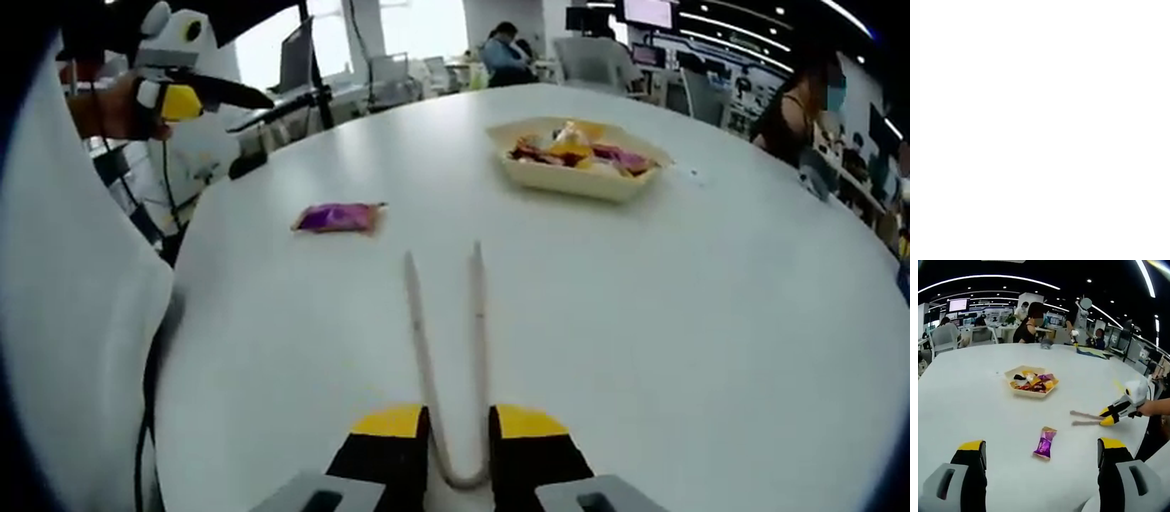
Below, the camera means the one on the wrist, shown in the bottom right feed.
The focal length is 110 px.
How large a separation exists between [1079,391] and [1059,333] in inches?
175.11

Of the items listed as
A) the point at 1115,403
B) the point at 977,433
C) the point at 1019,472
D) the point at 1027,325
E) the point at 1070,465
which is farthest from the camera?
the point at 1027,325

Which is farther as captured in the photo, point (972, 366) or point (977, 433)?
point (972, 366)

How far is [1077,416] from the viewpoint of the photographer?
33.8 cm

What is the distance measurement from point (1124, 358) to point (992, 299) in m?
6.32

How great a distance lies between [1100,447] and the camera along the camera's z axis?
0.09 m

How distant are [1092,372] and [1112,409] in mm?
413

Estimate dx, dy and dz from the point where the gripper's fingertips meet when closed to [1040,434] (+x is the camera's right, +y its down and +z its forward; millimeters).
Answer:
(-1, 70, 142)

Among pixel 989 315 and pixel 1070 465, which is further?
pixel 989 315

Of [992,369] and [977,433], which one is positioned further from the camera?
[992,369]

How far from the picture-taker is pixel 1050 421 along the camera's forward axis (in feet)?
1.01

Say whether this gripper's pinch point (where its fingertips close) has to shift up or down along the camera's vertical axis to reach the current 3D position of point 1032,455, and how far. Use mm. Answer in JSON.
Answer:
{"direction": "down", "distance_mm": 100}

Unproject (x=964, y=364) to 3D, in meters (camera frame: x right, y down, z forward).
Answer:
(-0.455, -0.129, 0.512)

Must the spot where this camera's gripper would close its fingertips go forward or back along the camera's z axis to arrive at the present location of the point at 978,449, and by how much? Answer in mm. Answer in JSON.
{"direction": "back", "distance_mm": 51}

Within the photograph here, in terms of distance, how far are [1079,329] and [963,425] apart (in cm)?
159.9

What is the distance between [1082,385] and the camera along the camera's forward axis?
515mm

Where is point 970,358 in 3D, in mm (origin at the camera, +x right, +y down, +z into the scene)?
(-470, -181, 585)

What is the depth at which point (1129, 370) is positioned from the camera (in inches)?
43.58

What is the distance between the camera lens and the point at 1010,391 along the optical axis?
389mm

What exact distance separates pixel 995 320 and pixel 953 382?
238.70 inches

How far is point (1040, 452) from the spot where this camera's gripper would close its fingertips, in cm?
12.6

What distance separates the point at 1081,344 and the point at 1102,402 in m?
1.29

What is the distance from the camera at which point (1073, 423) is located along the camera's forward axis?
1.024ft

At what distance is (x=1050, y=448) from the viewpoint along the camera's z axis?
22.8 cm

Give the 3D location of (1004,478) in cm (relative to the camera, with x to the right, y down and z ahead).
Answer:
(-7.6, 18.3, 15.3)

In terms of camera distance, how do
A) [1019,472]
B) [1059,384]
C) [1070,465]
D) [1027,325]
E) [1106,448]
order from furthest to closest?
[1027,325]
[1059,384]
[1070,465]
[1019,472]
[1106,448]

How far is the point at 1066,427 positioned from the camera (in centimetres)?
29.7
